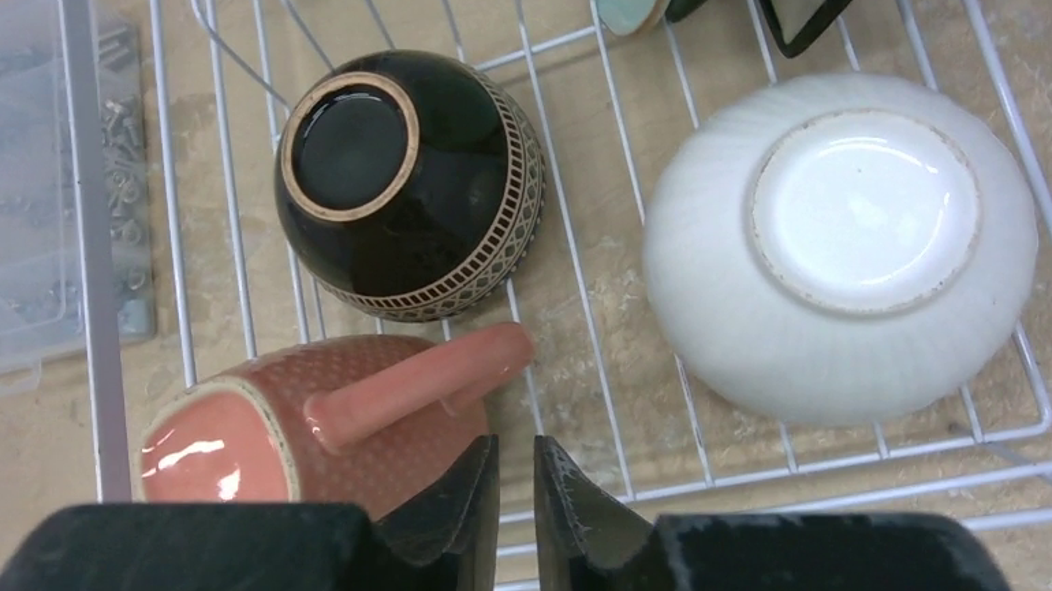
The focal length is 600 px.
Pick the nearer of the dark brown bowl at pixel (411, 183) and the salmon-pink mug at pixel (301, 421). Answer in JSON. -> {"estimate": "salmon-pink mug"}
With the gripper opened to 8 in, will the dark brown bowl at pixel (411, 183) fit between the fingers? Answer in JSON. -> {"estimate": true}
distance camera the white bowl at pixel (839, 243)
Measure in inches. Answer in JSON. -> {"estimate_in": 5.9}
